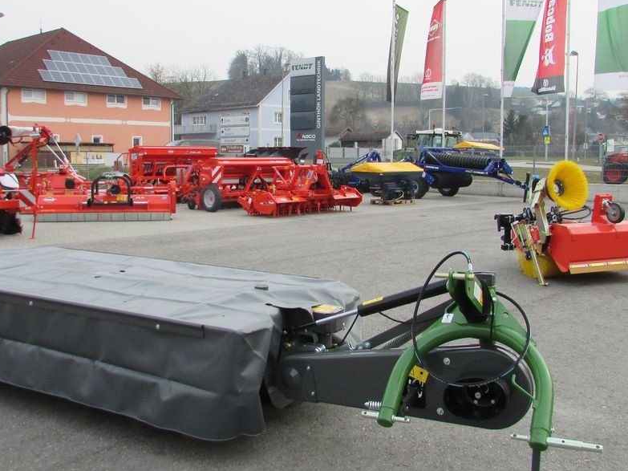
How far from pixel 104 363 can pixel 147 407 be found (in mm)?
398

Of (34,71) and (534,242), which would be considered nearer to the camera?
(534,242)

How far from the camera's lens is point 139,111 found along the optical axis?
50007 millimetres

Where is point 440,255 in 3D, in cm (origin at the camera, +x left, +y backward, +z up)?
(-201, -1097, -31)

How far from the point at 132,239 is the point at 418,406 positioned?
10.4m

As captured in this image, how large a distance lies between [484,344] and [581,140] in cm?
7747

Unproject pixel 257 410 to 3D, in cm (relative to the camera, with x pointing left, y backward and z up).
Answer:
(29, -357, -89)

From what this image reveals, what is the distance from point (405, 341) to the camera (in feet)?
12.3

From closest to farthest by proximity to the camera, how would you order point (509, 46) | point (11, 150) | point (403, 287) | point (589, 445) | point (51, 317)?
point (589, 445) < point (51, 317) < point (403, 287) < point (509, 46) < point (11, 150)

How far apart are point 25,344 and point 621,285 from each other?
7.05 m

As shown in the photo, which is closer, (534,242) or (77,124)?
(534,242)

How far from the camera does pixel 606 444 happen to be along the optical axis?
393 centimetres

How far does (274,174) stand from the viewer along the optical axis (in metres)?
19.3

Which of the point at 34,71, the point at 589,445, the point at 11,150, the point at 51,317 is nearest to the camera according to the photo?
the point at 589,445

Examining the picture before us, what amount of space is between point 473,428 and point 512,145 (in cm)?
6198

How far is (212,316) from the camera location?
3.69 m

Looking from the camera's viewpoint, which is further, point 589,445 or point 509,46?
point 509,46

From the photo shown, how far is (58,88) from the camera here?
45.3 metres

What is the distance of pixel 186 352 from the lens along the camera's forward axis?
11.8 feet

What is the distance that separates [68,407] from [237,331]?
159 cm

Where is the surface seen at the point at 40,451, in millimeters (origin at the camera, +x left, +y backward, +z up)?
(1460, -3757, -1149)

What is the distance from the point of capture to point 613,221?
8.98 metres

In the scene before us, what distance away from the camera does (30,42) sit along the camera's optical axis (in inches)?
1956
